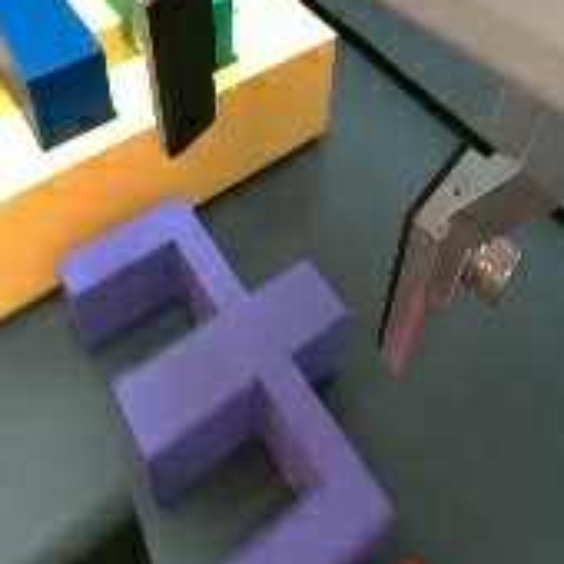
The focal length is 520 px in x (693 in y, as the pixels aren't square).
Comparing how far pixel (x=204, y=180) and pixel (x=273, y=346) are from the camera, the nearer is pixel (x=273, y=346).
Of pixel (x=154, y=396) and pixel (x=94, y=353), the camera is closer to pixel (x=154, y=396).
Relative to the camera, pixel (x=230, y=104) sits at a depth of 11.1 inches.
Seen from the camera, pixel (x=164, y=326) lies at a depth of 10.2 inches.
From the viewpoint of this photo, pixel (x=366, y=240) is 11.9 inches away.
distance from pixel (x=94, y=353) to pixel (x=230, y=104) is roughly 4.8 inches
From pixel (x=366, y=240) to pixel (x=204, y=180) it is 3.8 inches.
